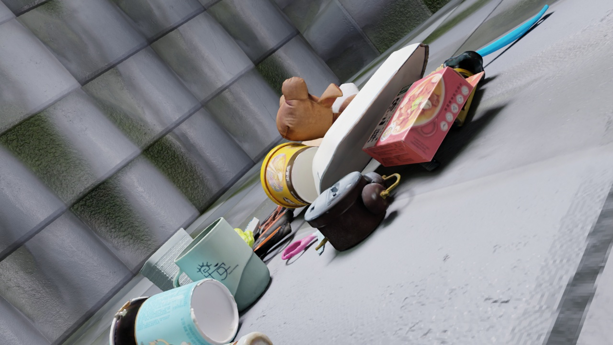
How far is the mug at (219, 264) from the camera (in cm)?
58.5
